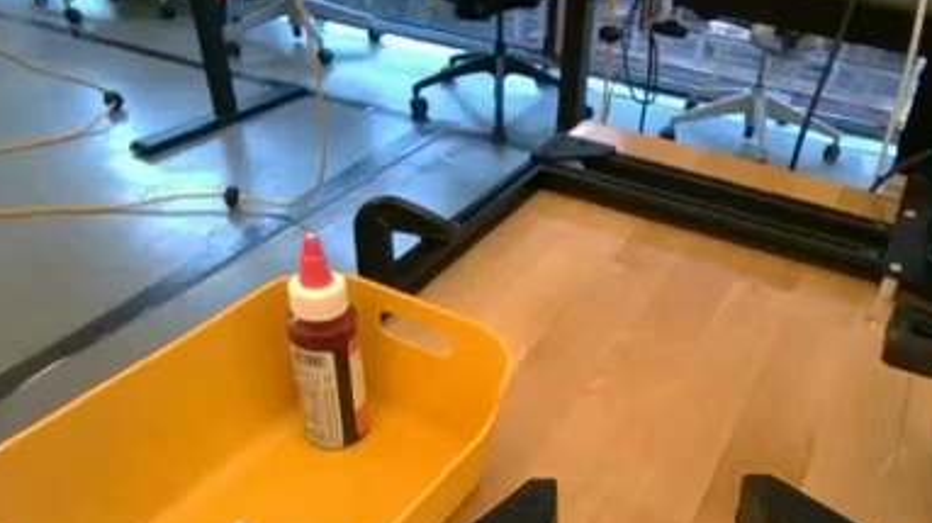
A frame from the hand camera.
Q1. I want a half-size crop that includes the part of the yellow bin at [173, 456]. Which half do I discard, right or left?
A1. Right.

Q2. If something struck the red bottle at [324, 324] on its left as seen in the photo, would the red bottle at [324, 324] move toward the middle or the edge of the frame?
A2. The middle.

